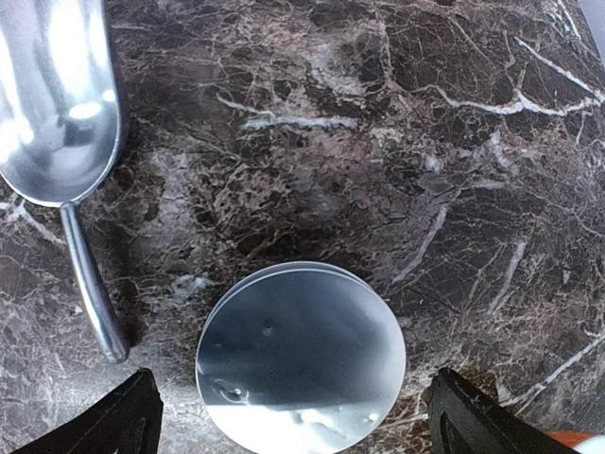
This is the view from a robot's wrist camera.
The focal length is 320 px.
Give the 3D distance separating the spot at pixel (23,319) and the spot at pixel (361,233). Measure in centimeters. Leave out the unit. 16.7
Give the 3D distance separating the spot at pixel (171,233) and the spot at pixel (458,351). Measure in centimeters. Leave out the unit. 14.0
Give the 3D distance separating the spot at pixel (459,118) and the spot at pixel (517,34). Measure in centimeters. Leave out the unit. 9.2
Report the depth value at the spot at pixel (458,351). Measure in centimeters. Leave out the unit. 13.3
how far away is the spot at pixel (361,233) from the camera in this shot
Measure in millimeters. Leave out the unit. 131
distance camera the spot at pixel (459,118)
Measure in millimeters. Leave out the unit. 138
